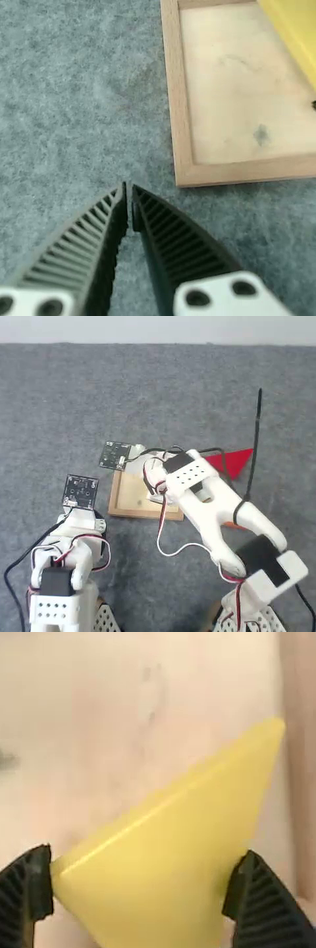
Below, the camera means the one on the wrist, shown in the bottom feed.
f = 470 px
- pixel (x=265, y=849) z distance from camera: 17 centimeters
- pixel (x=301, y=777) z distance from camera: 17 centimeters
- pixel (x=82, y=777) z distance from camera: 15 centimeters
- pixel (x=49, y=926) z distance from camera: 15 centimeters
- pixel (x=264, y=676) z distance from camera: 16 centimeters
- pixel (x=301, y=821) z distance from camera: 17 centimeters
